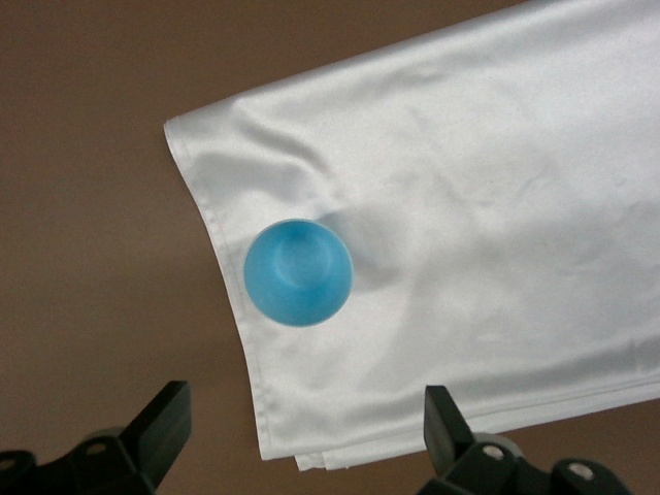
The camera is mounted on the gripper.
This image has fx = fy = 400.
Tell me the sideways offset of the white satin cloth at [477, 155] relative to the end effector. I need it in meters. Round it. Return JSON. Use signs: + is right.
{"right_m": 0.13}
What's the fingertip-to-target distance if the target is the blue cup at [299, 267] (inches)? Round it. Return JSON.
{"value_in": 5}
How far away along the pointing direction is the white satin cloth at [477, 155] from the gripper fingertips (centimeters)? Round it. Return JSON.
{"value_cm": 18}
